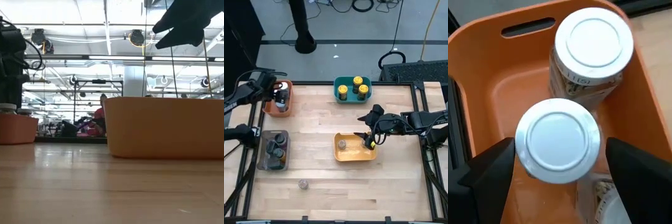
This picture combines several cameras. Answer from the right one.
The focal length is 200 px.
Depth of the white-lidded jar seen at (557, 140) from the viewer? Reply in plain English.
The range from the camera to the white-lidded jar seen at (557, 140) is 0.103 m.
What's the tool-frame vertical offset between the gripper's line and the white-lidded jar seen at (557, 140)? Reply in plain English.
According to the wrist camera, the white-lidded jar seen at (557, 140) sits relative to the claw's center line at 0.008 m up.
